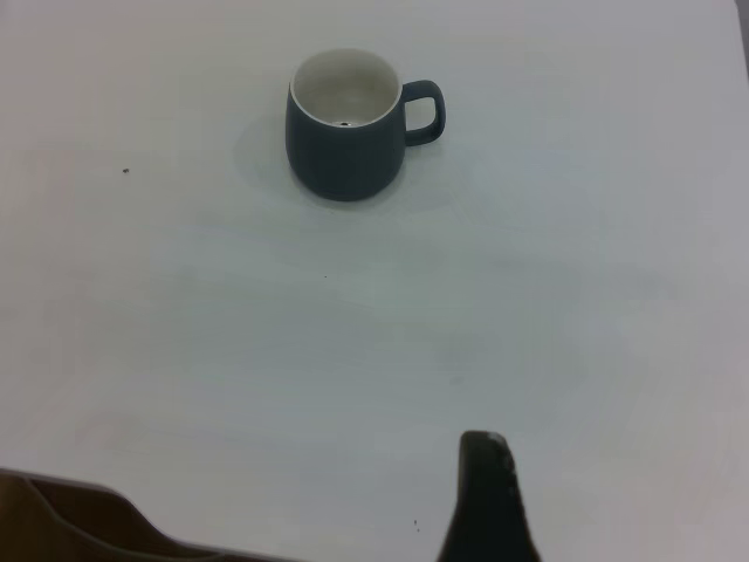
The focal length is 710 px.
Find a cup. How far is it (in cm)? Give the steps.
Location: (346, 135)
Edges: (322, 196), (387, 63)
Apparent span = √((387 - 322)² + (196 - 63)²) = 148 px
Real span ≈ 11.2 cm
Distance from the camera = focal length × real span / apparent span = 710 × 11.2 / 148 = 53.7 cm
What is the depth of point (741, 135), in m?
0.61
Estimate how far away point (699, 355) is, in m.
0.51
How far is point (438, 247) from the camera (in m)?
0.55
